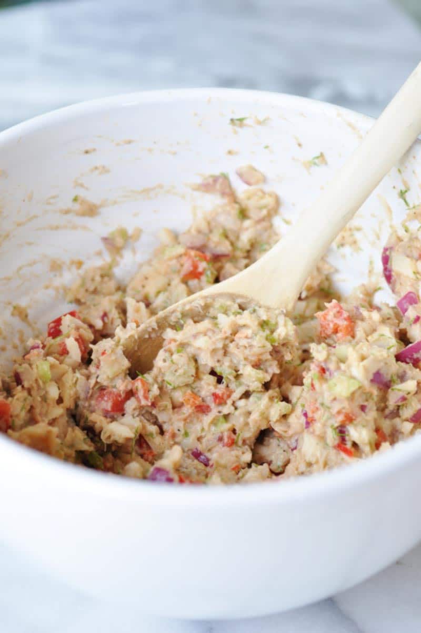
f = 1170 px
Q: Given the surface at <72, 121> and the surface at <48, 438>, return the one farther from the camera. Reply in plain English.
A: I'd go with the surface at <72, 121>.
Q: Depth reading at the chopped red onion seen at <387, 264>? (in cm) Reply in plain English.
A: About 46.2cm.
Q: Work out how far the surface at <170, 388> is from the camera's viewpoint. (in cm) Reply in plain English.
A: Around 43.2cm.
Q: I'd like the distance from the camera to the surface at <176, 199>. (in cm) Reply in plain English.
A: 48.9cm.
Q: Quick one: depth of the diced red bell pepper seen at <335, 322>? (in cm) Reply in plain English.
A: Roughly 43.9cm.
